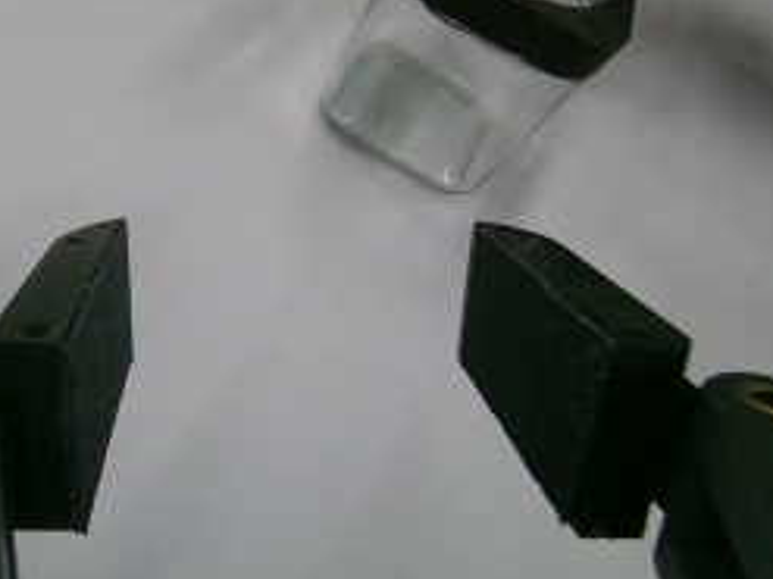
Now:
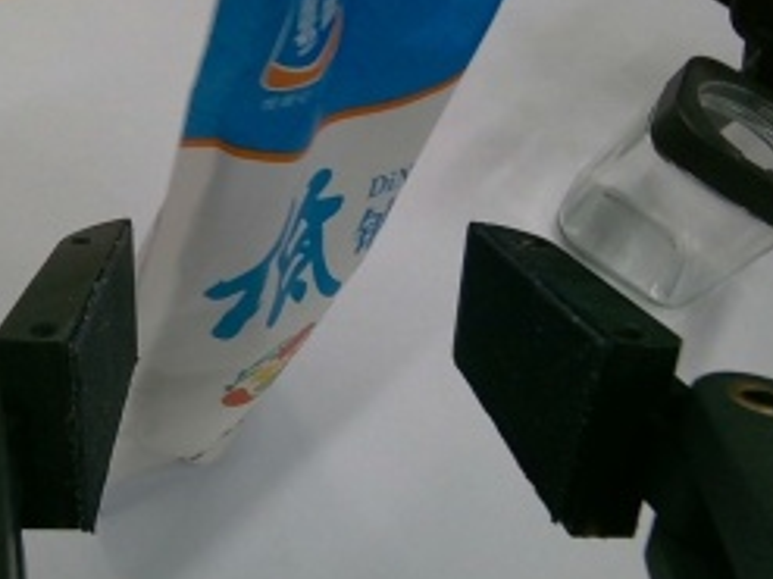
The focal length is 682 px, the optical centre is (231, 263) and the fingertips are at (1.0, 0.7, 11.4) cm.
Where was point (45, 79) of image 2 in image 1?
out of view
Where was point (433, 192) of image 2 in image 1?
[157, 81]
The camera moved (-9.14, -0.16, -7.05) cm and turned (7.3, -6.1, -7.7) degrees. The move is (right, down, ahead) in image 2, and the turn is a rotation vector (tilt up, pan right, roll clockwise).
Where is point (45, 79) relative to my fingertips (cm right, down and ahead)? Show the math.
Match in image 1: out of view, so can't triangulate
Depth by eye ≈ 30.5 cm
Right of the camera = (x − centre x) × depth ÷ focal length = (45 − 231) × 30.5 ÷ 682 = -8.3 cm
Down from the camera = (y − centre y) × depth ÷ focal length = (79 − 263) × 30.5 ÷ 682 = -8.2 cm
From the fingertips = (right, down, depth) − fingertips = (-8.3, -8.2, 30.5) − (1.0, 0.7, 11.4) = (-9.3, -8.9, 19.1) cm
Is that point where the fingertips would close? no
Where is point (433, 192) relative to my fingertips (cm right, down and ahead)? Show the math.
Match in image 1: (157, 81)
Lens distortion: small
Without the rotation = (157, 81) rotated by (-7.3, 6.1, 7.7) degrees = (249, 169)
Parallax in x = 249 − 433 = -184 px
Pixels from centre = 249 − 231 = 18 px
Depth = (focal length × move right − pixels from centre × move ahead) ÷ parallax = (682 × (-9.14) − 18 × (-7.05)) ÷ (-184) = (-6233.48 − (-126.9)) ÷ (-184) = -6106.58 ÷ (-184) = 33.2 cm
Right of the camera = (x − centre x) × depth ÷ focal length = (433 − 231) × 33.2 ÷ 682 = 9.8 cm
Down from the camera = (y − centre y) × depth ÷ focal length = (192 − 263) × 33.2 ÷ 682 = -3.5 cm
From the fingertips = (right, down, depth) − fingertips = (9.8, -3.5, 33.2) − (1.0, 0.7, 11.4) = (8.8, -4.2, 21.8) cm
Is that point where the fingertips would close? no
